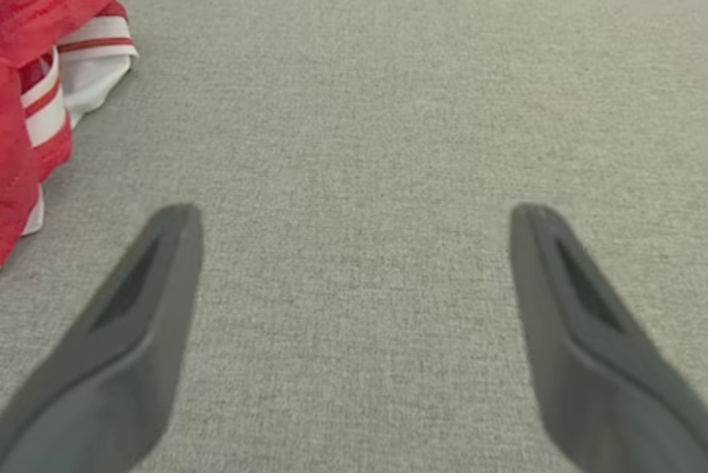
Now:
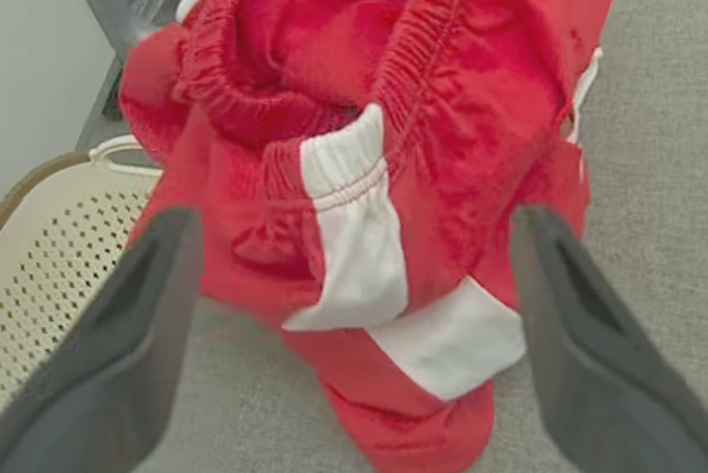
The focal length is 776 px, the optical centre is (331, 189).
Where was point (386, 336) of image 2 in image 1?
out of view
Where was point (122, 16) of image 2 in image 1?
out of view
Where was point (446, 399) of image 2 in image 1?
out of view
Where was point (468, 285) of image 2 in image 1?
out of view
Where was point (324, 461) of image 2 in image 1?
out of view
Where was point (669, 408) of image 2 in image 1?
on the gripper
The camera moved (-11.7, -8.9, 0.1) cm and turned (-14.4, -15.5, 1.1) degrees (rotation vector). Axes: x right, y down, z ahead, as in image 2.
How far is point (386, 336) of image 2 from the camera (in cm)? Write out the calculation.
Same point in image 1: out of view, so can't triangulate
Depth ≈ 23.8 cm
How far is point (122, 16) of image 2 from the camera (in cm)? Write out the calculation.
Same point in image 1: out of view, so can't triangulate
Depth ≈ 85.2 cm
